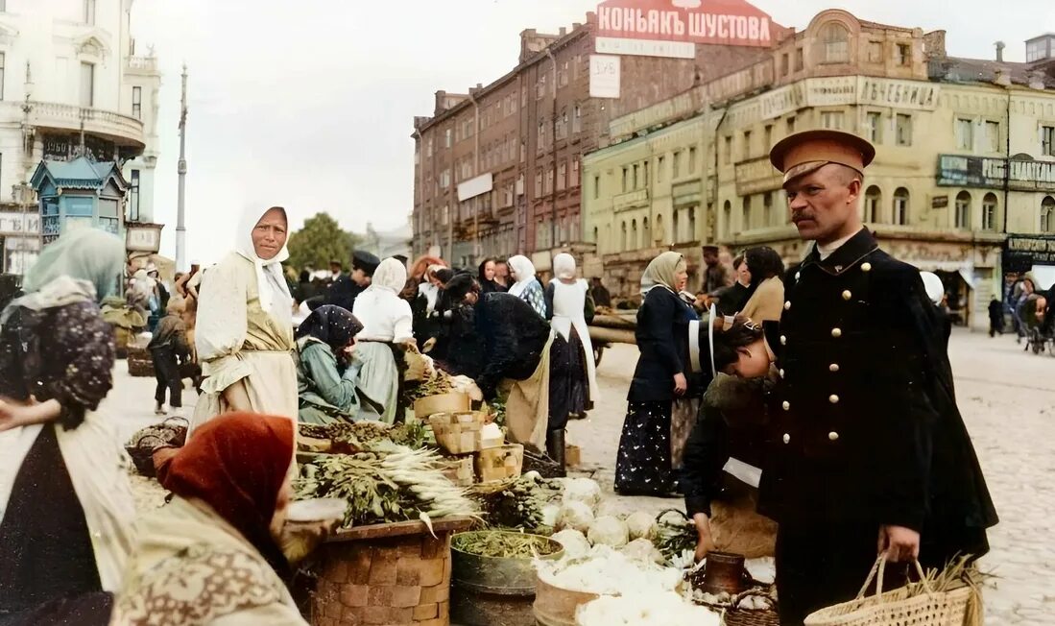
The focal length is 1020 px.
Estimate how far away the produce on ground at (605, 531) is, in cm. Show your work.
Endpoints: (586, 531), (629, 531)
Real span ≈ 19.2 cm
Span in the image = 629 - 586 = 43 px
Distance = focal length × real span / span in the image = 1020 × 19.2 / 43 = 455.4 cm
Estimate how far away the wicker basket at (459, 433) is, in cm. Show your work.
Endpoints: (428, 422), (484, 422)
Real span ≈ 27.7 cm
Span in the image = 484 - 428 = 56 px
Distance = focal length × real span / span in the image = 1020 × 27.7 / 56 = 504.5 cm
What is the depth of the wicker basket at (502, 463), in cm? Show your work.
Endpoints: (474, 462), (523, 462)
Real span ≈ 25.1 cm
Span in the image = 523 - 474 = 49 px
Distance = focal length × real span / span in the image = 1020 × 25.1 / 49 = 522.5 cm
